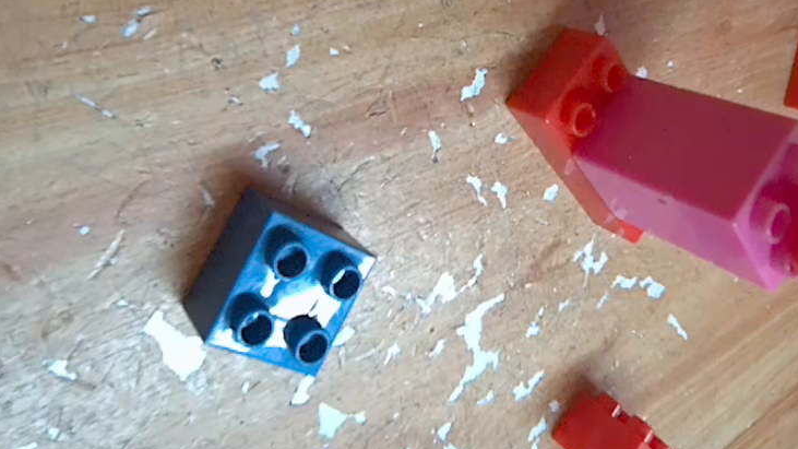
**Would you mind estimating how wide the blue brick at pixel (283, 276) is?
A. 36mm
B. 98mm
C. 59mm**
A

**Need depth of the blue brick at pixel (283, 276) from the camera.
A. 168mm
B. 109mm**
A

